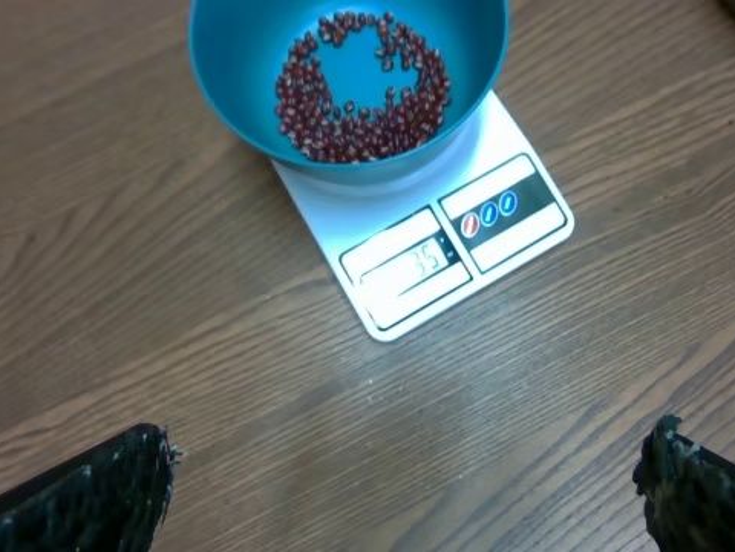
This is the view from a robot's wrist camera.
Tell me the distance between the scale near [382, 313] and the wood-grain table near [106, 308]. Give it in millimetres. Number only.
188
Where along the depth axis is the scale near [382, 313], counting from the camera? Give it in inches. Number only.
12.3
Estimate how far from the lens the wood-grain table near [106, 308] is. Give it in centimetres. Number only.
34.9
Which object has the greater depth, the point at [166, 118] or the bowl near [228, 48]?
point at [166, 118]
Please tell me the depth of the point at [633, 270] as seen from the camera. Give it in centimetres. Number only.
31.4
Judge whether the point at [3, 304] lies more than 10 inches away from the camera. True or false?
true
